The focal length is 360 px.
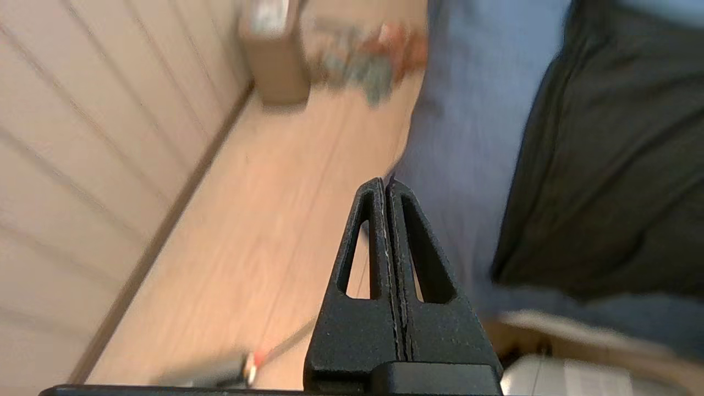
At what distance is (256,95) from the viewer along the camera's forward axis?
125.4cm

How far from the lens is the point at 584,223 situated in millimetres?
345

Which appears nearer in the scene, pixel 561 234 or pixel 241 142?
pixel 561 234

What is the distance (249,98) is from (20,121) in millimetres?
706

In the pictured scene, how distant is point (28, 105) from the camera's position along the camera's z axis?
0.61 metres

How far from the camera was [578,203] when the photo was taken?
347 millimetres

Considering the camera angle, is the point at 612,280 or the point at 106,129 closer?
the point at 612,280

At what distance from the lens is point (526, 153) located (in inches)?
14.69

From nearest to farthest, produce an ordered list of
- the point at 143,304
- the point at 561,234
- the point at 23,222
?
the point at 561,234, the point at 23,222, the point at 143,304

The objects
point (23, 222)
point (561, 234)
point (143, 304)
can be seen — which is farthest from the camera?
point (143, 304)

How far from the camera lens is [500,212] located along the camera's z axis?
0.37 m

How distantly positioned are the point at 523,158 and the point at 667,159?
131 mm

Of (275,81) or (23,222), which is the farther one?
(275,81)

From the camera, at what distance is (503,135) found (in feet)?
1.29

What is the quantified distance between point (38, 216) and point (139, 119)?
29.2 centimetres

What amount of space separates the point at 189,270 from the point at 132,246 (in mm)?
153

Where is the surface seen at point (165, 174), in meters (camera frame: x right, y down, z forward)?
(-0.502, -0.076, 0.961)

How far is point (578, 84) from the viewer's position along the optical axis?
15.74 inches

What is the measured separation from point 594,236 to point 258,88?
1.05 m

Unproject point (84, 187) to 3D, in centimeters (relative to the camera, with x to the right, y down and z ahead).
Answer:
(-56.5, -3.1, 75.1)

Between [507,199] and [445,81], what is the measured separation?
0.19 meters

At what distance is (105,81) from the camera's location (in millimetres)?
733

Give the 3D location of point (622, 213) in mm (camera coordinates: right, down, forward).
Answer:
(259, 11, 339)
